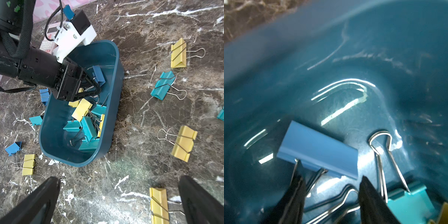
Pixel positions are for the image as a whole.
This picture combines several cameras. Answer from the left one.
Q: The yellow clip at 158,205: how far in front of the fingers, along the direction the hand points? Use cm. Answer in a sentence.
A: Counting only the direction the gripper points, the yellow clip at 158,205 is ahead of the jaw tips by 5.4 centimetres.
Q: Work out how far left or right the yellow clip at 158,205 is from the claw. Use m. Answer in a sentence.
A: Seen from the wrist camera, the yellow clip at 158,205 is offset from the fingertips by 0.064 metres to the right.
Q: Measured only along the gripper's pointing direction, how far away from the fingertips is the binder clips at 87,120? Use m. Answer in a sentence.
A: Along where the gripper points, the separation between its tips and the binder clips at 87,120 is 0.181 metres.
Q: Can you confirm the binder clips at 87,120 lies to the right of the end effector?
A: nope
